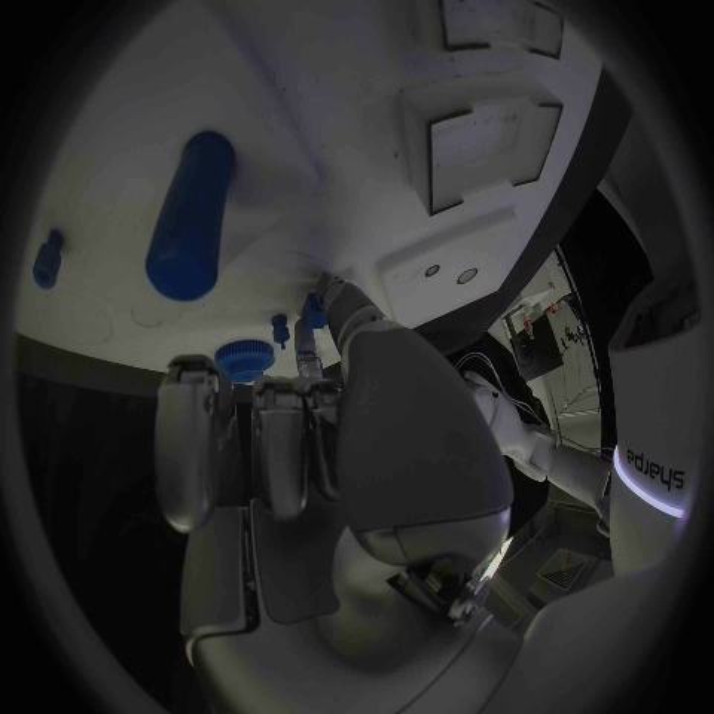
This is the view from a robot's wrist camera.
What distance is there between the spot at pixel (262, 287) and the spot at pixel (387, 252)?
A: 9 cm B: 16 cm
A
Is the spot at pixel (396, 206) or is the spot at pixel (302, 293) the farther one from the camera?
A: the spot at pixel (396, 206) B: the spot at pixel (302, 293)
B
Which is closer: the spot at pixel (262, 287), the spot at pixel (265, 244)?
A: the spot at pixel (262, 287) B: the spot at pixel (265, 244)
B
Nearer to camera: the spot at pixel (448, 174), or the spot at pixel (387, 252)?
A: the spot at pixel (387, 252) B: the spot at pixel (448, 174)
B
